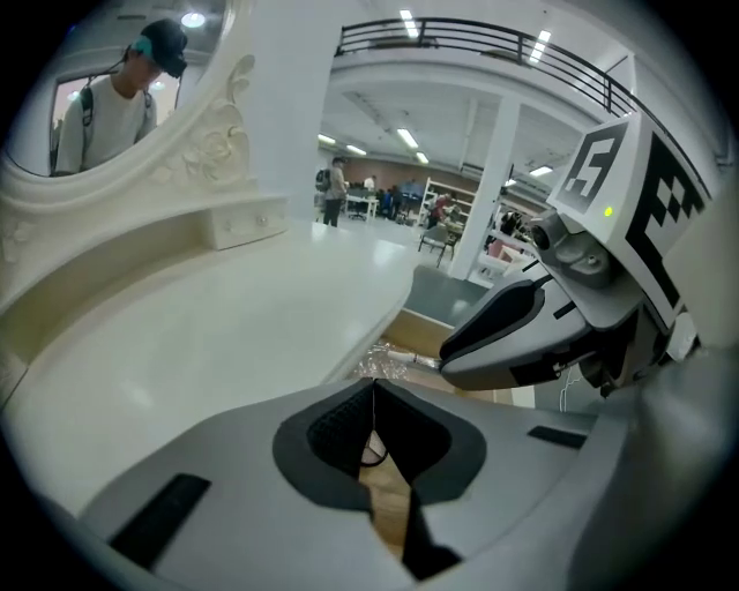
What's the range from the camera to point (410, 200)? A rough figure will do.
Answer:
453 cm
From the camera, how far is point (222, 350)? A rough figure will do.
Answer:
12 cm
Checking: how far is point (485, 185) from my camera right now? A rough figure will do.
Answer:
203 cm
How far would I have to move to get from point (359, 141) to point (222, 350) in a straight line? A rough figure will do.
Answer:
594 cm
